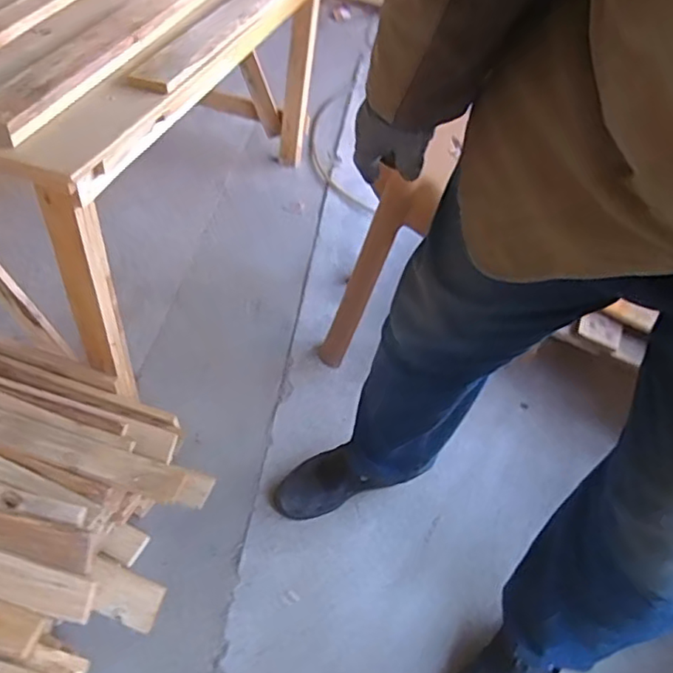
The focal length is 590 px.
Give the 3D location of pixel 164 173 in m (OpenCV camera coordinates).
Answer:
(-0.500, -0.467, 1.682)

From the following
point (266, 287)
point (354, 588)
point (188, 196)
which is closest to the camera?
point (354, 588)

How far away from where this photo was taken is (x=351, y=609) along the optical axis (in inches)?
37.81

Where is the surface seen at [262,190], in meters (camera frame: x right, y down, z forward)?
(-0.227, -0.435, 1.776)

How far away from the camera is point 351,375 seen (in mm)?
1306

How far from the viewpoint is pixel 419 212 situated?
3.426 ft

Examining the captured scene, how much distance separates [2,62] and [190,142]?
3.395 ft

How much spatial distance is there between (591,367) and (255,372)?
777 mm

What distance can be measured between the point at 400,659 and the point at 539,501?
43.8 cm

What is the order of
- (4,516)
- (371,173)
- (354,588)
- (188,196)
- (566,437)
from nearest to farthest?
(371,173), (4,516), (354,588), (566,437), (188,196)

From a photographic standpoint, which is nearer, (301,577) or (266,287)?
(301,577)

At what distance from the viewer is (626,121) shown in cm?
33.5

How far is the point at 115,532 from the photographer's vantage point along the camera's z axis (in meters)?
0.959

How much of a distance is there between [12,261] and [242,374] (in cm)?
63.2

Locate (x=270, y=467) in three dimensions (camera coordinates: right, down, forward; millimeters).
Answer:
(-133, 260, 1144)

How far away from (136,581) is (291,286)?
87.7 cm

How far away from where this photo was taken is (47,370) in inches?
41.54

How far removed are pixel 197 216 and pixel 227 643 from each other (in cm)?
111.2

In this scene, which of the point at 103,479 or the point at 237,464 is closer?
the point at 103,479

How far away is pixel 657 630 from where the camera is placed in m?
0.710

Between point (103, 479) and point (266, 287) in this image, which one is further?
point (266, 287)

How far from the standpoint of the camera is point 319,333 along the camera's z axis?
54.16 inches

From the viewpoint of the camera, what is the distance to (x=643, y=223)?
1.525ft
